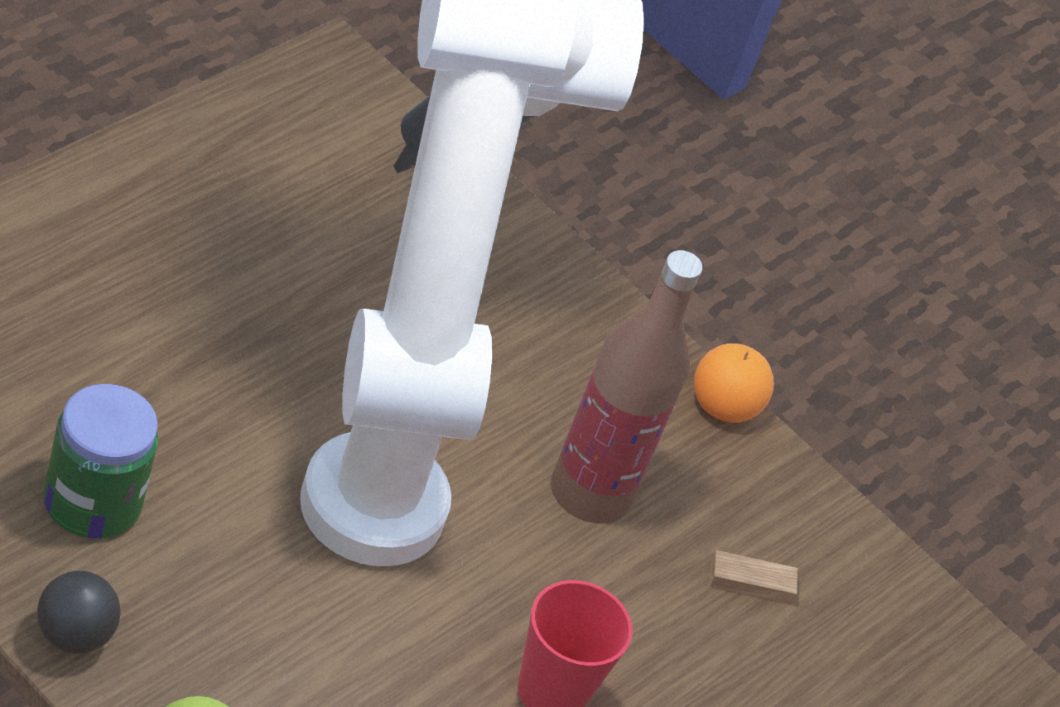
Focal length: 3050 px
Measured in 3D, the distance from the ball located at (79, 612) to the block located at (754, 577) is 0.61 meters.
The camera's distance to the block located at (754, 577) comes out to 2.68 meters.
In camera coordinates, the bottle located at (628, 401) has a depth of 2.58 meters.
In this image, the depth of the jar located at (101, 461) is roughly 2.48 meters.
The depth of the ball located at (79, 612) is 2.43 meters.
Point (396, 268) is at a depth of 2.46 meters.
